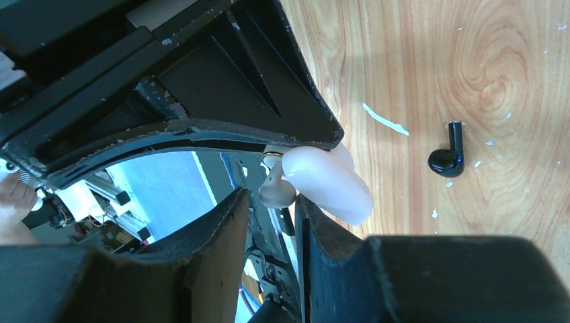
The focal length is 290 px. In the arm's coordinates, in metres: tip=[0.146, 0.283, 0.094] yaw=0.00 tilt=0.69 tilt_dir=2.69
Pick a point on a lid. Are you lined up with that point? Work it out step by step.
Lid: pixel (333, 188)
Going straight down, the gripper lands at: (343, 132)
Offset right in the picture ≈ 0.033 m (as if seen from straight overhead; perspective puts the point's pixel left of the landing spot)
Offset up in the picture ≈ 0.020 m (as if seen from straight overhead; perspective puts the point's pixel below the landing spot)
Picture right, in the arm's axes = (cos(yaw), sin(yaw)) = (cos(0.00), sin(0.00)) = (1.000, 0.000)
Picture up, in the arm's axes = (-sin(yaw), cos(yaw)) = (0.000, 1.000)
Move = offset right * picture right + offset up * picture up = 0.033 * (1.000, 0.000) + 0.020 * (0.000, 1.000) = (0.033, 0.020) m
New position = tip + move = (0.146, 0.283) + (0.033, 0.020) = (0.179, 0.303) m
Distance to move = sqrt(0.033^2 + 0.020^2) = 0.039 m
Lined up (within 0.02 m)? 0.039 >= 0.02, so no
